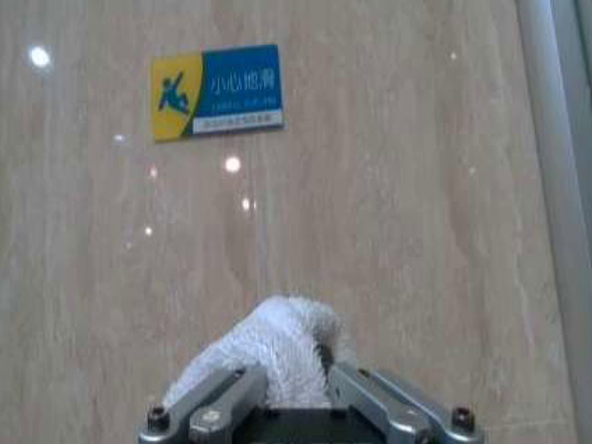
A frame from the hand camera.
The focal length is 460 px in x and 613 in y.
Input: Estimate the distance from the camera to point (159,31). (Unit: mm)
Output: Roughly 408mm.
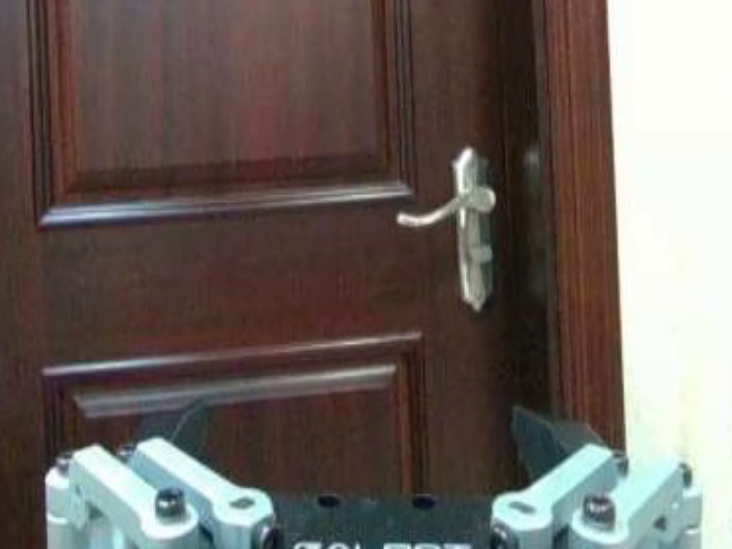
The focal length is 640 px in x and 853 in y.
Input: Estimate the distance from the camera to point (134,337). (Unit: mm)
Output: Roughly 736mm.
